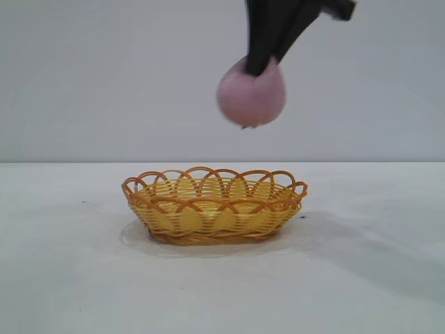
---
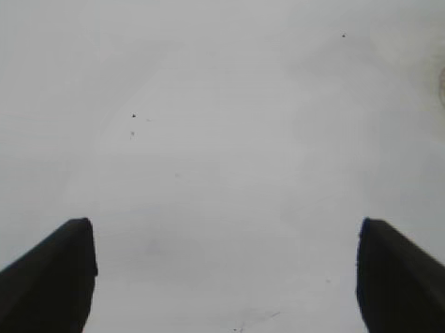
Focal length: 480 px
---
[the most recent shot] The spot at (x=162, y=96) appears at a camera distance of 44 centimetres.
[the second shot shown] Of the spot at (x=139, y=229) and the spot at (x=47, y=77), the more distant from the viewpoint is the spot at (x=47, y=77).
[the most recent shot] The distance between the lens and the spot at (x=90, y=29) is 49 centimetres.
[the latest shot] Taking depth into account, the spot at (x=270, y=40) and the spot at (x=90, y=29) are 18 centimetres apart.
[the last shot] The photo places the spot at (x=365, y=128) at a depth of 42 centimetres.
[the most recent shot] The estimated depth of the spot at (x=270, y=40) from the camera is 48 centimetres.
